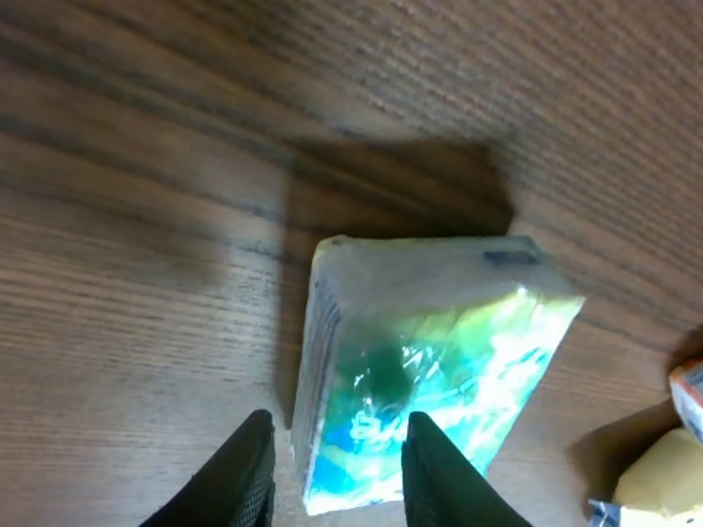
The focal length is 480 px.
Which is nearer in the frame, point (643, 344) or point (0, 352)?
point (0, 352)

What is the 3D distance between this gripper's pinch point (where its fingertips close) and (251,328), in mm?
33

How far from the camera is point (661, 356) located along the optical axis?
185mm

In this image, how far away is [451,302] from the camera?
0.295 ft

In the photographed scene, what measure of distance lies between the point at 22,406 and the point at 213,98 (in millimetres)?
84

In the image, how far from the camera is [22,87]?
0.070m

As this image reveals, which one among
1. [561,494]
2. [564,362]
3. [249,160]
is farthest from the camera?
[561,494]

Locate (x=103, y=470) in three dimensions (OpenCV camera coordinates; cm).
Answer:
(-6.8, 5.7, 12.8)

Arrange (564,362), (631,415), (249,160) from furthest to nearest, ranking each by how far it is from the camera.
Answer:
1. (631,415)
2. (564,362)
3. (249,160)

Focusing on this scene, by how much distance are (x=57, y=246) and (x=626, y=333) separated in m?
0.171

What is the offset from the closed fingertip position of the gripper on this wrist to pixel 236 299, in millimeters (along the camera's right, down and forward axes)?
(-23, -26, 11)

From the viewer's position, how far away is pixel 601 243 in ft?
0.435

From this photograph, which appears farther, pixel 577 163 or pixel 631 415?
pixel 631 415

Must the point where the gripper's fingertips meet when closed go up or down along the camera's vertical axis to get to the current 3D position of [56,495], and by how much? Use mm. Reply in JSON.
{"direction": "down", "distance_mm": 30}

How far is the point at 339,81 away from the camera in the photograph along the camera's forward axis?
8.4 centimetres

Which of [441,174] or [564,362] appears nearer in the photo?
[441,174]

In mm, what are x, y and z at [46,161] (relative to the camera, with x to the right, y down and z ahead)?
(-51, -17, 77)

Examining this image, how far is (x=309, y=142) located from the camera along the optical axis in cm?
8.9

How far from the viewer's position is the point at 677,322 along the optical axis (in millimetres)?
173

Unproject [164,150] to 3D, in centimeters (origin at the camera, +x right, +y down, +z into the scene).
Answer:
(-3.3, -2.0, 8.2)

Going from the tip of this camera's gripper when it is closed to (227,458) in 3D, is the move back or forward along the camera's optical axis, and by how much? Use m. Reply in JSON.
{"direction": "back", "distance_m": 0.024}

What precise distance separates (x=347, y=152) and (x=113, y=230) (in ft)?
0.153

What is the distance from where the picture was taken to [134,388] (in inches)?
4.46

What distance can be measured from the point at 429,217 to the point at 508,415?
0.168 ft

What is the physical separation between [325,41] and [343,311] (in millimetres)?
46

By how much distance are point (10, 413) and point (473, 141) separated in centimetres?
12.0

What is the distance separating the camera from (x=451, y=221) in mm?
111
